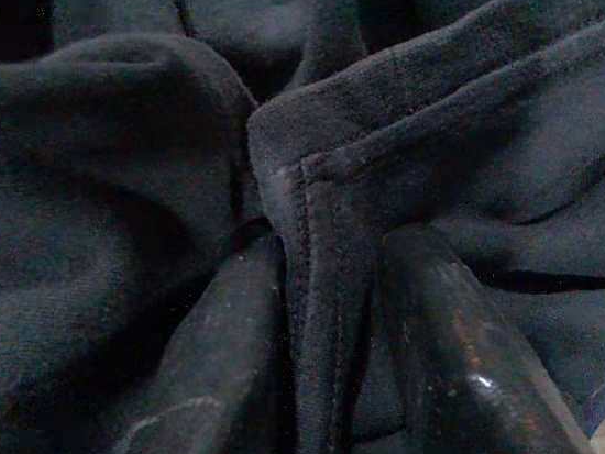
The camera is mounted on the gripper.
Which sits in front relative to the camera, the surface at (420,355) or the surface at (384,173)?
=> The surface at (420,355).
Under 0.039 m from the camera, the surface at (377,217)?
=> No.
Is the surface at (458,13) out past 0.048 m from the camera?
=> Yes.
